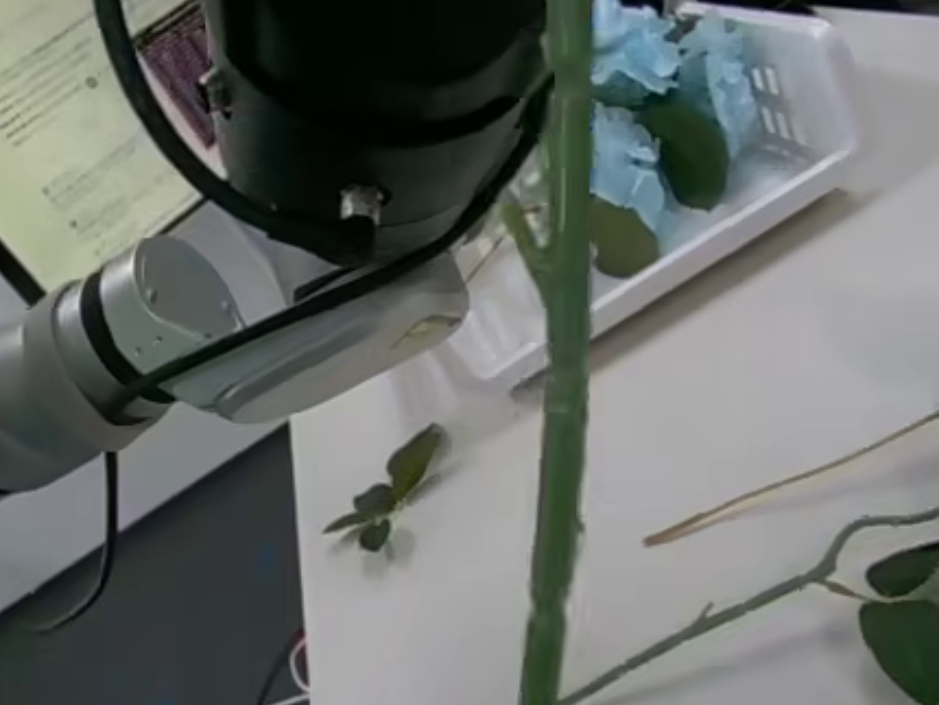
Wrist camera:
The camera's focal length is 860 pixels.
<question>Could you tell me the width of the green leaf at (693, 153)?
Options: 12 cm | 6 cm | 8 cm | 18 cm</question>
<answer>6 cm</answer>
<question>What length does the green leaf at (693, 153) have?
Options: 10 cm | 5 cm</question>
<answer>10 cm</answer>
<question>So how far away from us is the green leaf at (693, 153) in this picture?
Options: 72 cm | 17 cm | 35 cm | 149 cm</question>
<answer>72 cm</answer>
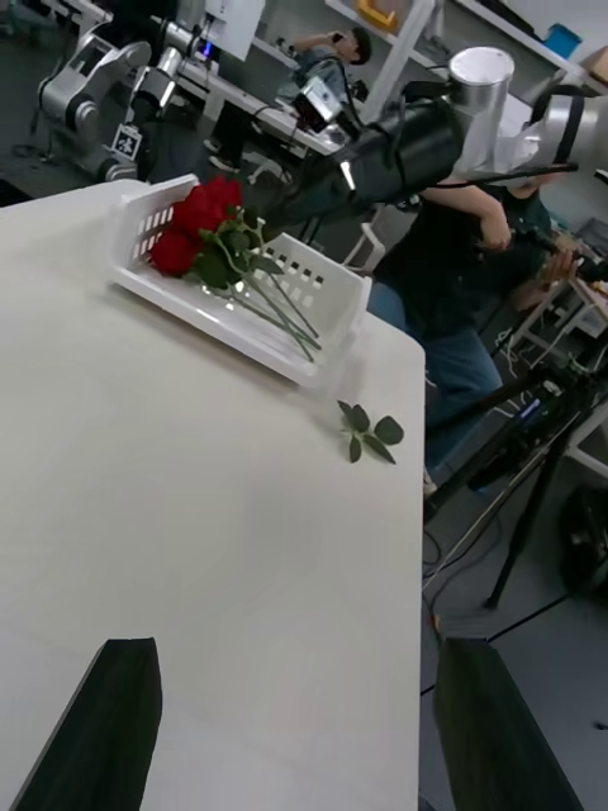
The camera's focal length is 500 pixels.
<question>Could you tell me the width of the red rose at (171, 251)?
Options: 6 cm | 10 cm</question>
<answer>6 cm</answer>
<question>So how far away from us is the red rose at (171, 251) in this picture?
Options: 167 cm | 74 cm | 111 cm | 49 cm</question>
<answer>74 cm</answer>
